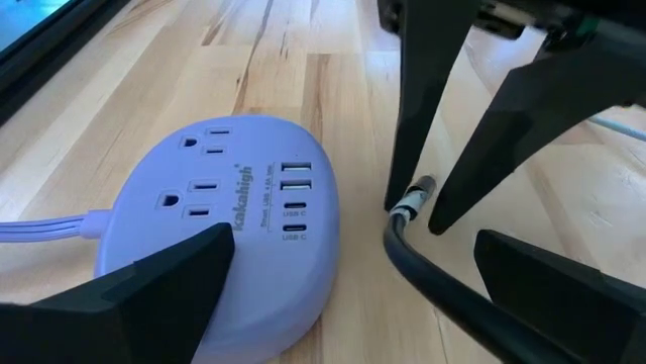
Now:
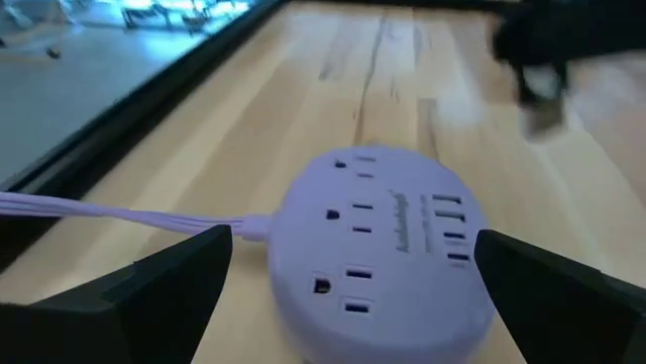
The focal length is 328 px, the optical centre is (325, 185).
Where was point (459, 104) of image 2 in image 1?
[352, 56]
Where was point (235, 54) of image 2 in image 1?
[108, 24]
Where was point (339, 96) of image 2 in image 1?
[224, 61]
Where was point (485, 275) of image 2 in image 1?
on the gripper
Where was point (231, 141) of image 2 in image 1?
[96, 126]
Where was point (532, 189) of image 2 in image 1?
hidden
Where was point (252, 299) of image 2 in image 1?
hidden
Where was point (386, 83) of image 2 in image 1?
[277, 41]
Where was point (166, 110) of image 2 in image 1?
[15, 99]
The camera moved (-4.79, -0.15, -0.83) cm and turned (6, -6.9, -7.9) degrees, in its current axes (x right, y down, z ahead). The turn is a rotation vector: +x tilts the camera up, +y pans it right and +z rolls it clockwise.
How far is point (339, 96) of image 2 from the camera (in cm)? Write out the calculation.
Match in image 1: (224, 61)
Lens distortion: small
With the camera's turn undone = (224, 61) rotated by (-6, 6.9, 7.9) degrees = (283, 92)
Disparity in x = 283 - 339 = -56 px
Pixels from centre = 283 - 325 = -42 px
Depth = (focal length * move right - pixels from centre * move ahead) / disparity = (328 * (-4.79) - (-42) * (-0.83)) / (-56) = (-1571.12 - 34.86) / (-56) = -1605.98 / (-56) = 28.7 cm
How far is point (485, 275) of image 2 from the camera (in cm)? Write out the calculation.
Match in image 1: it moves with the camera, so can't triangulate
Depth by eye ~ 10.1 cm
